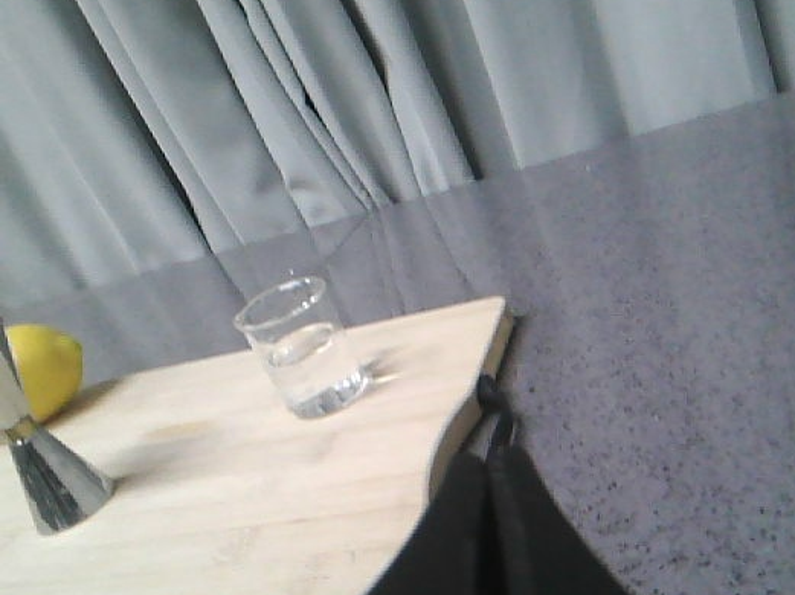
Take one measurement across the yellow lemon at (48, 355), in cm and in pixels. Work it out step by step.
Actual size: about 5.5 cm
Edges: (38, 325), (64, 405)
Size in the image = sqrt((64 - 38)^2 + (405 - 325)^2) = 84 px
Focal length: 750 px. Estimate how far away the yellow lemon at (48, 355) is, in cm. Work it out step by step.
Distance = focal length * actual size / size in the image = 750 * 5.5 / 84 = 49.1 cm
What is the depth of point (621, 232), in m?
0.51
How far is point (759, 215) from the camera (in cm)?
46.2
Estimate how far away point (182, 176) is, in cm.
82.3
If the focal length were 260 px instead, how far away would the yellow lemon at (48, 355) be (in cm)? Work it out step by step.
Distance = focal length * actual size / size in the image = 260 * 5.5 / 84 = 17.0 cm
